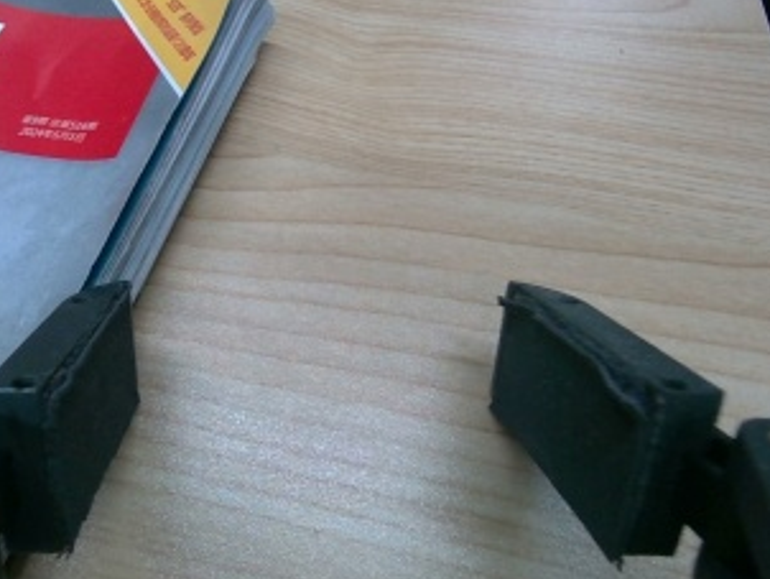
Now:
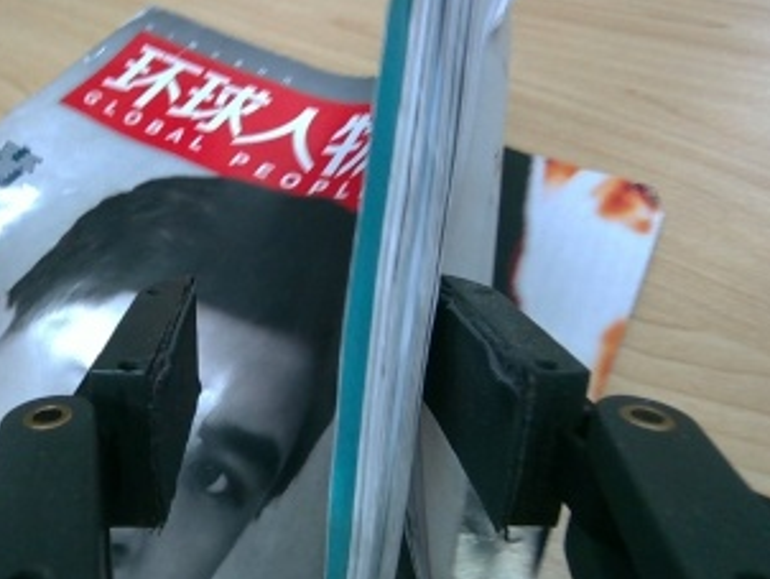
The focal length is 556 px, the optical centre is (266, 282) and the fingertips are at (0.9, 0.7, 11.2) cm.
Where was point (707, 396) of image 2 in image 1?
[269, 218]
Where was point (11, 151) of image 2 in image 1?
out of view
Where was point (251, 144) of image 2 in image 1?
out of view
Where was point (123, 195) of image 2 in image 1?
out of view
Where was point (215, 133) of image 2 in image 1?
out of view
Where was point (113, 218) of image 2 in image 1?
out of view
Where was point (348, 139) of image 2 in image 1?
out of view
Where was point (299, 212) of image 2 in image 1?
out of view
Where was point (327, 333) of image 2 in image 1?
out of view
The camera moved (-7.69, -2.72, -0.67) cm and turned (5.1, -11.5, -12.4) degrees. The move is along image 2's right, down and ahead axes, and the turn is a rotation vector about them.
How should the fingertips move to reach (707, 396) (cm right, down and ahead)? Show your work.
In image 1: (269, 218)
Lens distortion: small
With the camera's turn undone = (269, 218) rotated by (-5.1, 11.5, 12.4) degrees = (390, 281)
Disparity in x = 390 - 707 = -317 px
Pixels from centre = 390 - 266 = 124 px
Depth = (focal length * move right - pixels from centre * move ahead) / disparity = (556 * (-7.69) - 124 * (-0.67)) / (-317) = (-4275.64 - (-83.08)) / (-317) = -4192.56 / (-317) = 13.2 cm
Right of the camera = (x - centre x) * depth / focal length = (707 - 266) * 13.2 / 556 = 10.5 cm
Down from the camera = (y - centre y) * depth / focal length = (396 - 282) * 13.2 / 556 = 2.7 cm
Offset = (right, down, depth) - fingertips = (10.5, 2.7, 13.2) - (0.9, 0.7, 11.2) = (9.6, 2.0, 2.0) cm
Would closing now pinch that exact spot? no
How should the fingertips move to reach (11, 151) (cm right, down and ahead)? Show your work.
In image 1: out of view, so can't triangulate
Depth: about 18.8 cm
Right of the camera = (x - centre x) * depth / focal length = (11 - 266) * 18.8 / 556 = -8.6 cm
Down from the camera = (y - centre y) * depth / focal length = (151 - 282) * 18.8 / 556 = -4.4 cm
Offset = (right, down, depth) - fingertips = (-8.6, -4.4, 18.8) - (0.9, 0.7, 11.2) = (-9.5, -5.1, 7.6) cm
Would closing now pinch that exact spot? no
